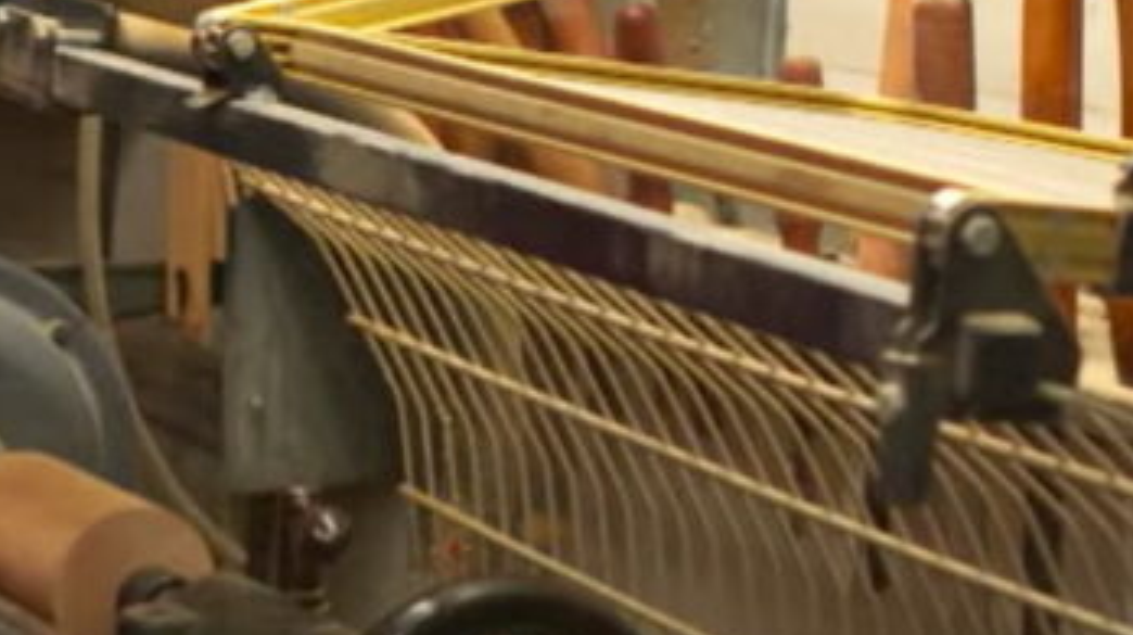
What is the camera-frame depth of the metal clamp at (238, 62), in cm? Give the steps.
Edges: (199, 74), (283, 74)
Physical span across the line of sight ≈ 4.7 cm
Span in the image = 283 − 199 = 84 px
Focal length ≈ 3450 px
Distance from the camera = focal length × physical span ÷ span in the image = 3450 × 4.7 ÷ 84 = 193.0 cm
